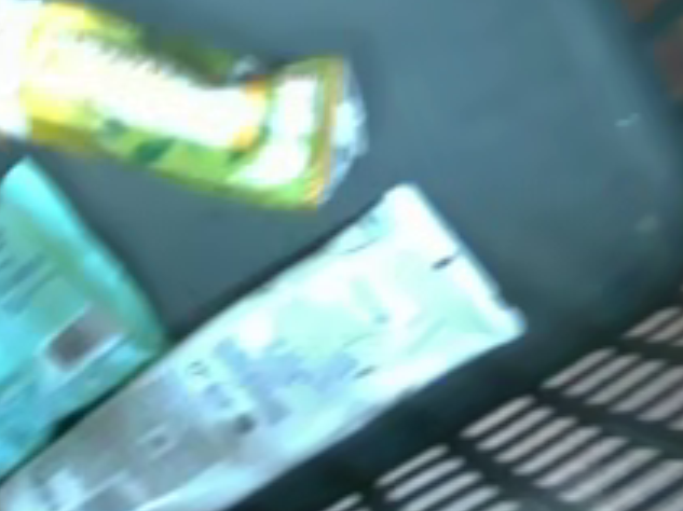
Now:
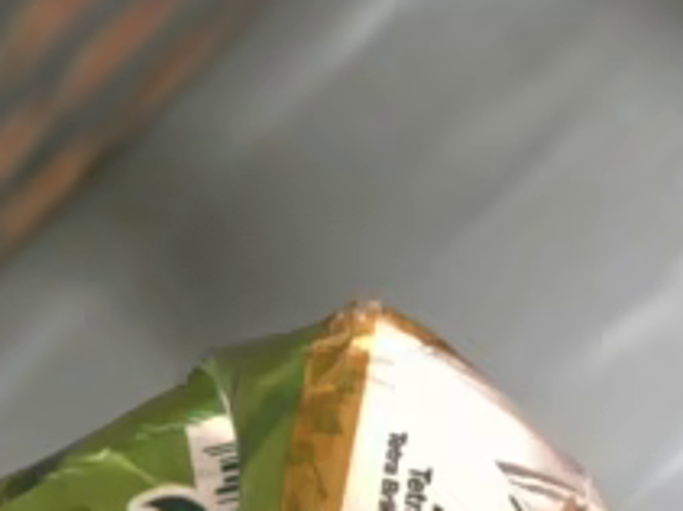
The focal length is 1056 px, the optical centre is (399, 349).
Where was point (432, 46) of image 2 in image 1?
out of view
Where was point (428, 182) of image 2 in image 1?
out of view
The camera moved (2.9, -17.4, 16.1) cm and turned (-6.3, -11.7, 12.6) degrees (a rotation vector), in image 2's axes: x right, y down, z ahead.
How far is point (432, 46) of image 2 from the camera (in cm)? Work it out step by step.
Match in image 1: out of view, so can't triangulate
Estimated depth ≈ 22.8 cm
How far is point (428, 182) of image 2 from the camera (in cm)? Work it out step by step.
Match in image 1: out of view, so can't triangulate
Estimated depth ≈ 23.1 cm
